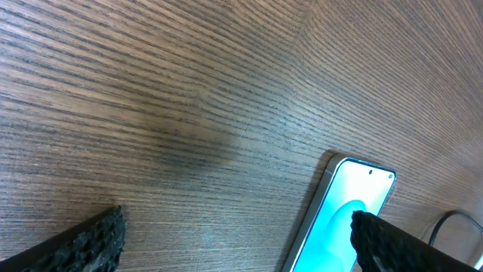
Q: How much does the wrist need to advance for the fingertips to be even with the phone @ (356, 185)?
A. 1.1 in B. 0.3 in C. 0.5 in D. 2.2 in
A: D
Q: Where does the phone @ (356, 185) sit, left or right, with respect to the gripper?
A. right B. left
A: A
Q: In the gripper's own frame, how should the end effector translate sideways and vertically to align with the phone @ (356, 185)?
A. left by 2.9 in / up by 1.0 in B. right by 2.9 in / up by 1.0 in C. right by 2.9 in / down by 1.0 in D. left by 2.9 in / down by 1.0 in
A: C
